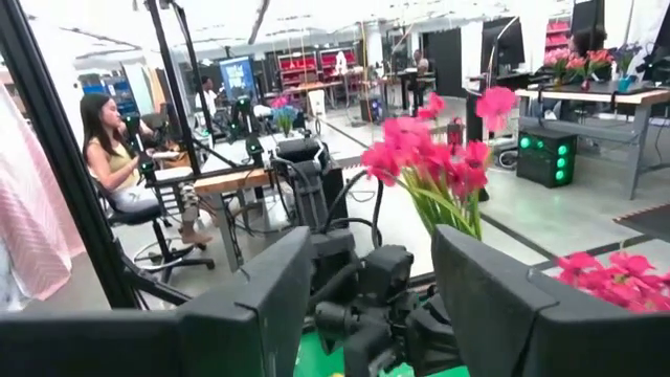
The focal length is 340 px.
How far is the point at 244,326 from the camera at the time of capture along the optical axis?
0.177ft

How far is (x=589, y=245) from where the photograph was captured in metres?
2.34

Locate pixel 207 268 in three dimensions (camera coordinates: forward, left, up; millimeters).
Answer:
(2508, 939, -611)

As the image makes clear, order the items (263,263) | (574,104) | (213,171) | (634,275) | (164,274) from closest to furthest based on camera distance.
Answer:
(263,263), (634,275), (213,171), (164,274), (574,104)

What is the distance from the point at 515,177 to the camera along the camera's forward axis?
3624 millimetres

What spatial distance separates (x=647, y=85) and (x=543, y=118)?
0.83m

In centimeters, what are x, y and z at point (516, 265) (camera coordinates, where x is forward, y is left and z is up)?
(7.4, -4.0, -1.7)

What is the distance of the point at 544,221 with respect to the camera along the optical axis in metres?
2.71

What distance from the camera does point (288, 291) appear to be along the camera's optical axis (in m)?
0.08

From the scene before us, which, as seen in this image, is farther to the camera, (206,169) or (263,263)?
(206,169)

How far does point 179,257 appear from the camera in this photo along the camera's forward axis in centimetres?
253.5

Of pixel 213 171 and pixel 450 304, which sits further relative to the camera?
pixel 213 171

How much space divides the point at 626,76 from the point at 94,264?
3941 millimetres

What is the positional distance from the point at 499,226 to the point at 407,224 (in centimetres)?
73.9

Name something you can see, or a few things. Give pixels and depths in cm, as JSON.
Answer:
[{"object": "seated person", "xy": [110, 157], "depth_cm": 215.9}]

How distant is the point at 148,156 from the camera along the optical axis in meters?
1.97

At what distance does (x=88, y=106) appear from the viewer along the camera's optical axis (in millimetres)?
2117

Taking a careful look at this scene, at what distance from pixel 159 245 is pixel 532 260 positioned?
265.4cm
